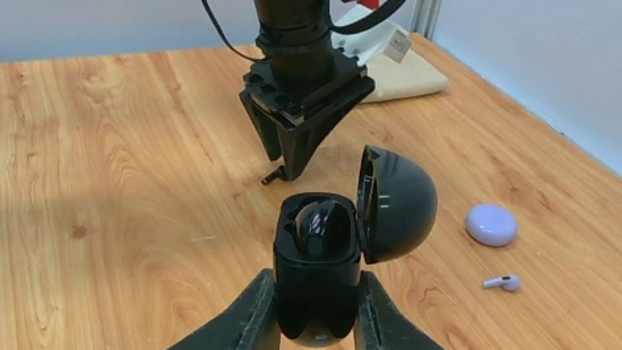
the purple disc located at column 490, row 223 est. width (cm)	4.8
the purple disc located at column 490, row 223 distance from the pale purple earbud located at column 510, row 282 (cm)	6.7
